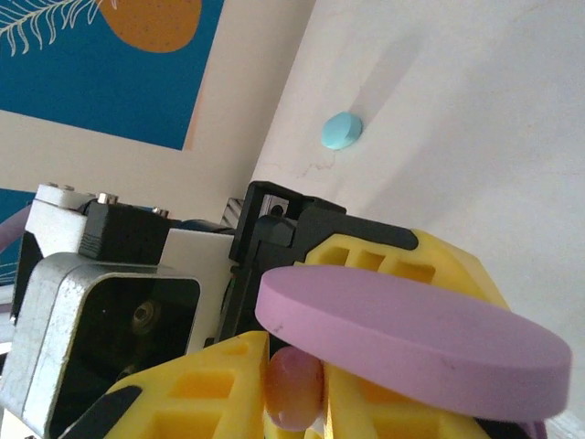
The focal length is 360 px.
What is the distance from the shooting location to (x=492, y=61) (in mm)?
341

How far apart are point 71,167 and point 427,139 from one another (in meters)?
0.546

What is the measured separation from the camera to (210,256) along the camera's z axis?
0.444 feet

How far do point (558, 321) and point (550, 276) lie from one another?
0.034 m

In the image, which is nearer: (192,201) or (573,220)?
(573,220)

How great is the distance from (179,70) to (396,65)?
1.169ft

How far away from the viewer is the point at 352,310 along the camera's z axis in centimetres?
6.3

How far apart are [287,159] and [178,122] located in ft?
0.680

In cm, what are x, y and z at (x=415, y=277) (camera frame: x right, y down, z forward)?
(3.5, 1.7, 10.0)

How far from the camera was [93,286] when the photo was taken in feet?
0.274

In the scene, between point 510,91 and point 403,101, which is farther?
point 403,101

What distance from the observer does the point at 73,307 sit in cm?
8.1

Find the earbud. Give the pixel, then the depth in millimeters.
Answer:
[294,389], 78 millimeters

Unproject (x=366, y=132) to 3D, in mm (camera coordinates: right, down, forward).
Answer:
(99, -112, 466)

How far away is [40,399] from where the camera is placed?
8.0 centimetres

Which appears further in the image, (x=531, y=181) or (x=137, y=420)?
(x=531, y=181)

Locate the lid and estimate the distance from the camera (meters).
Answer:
(411, 339), 0.054 meters

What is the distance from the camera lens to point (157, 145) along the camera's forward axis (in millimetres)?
634

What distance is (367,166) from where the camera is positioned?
0.456 metres
